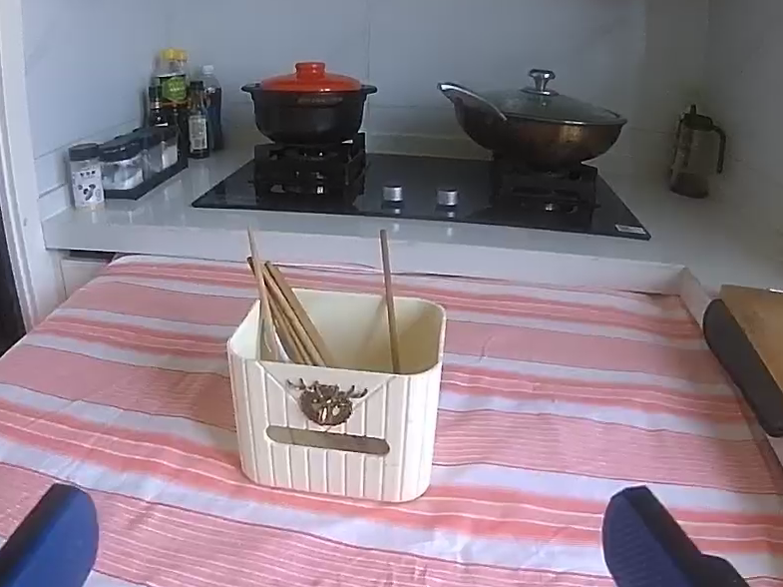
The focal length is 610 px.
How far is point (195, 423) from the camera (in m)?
0.564
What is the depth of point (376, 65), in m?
1.300
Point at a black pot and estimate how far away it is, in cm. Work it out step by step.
Pixel: (305, 118)
Endpoints: (254, 114), (362, 115)
Size in pixels = sqrt((362 - 254)^2 + (115 - 114)^2) = 108 px
Real size ≈ 19.6 cm
Distance = focal length * real size / size in pixels = 610 * 19.6 / 108 = 110.7 cm
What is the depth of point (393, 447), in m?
0.454
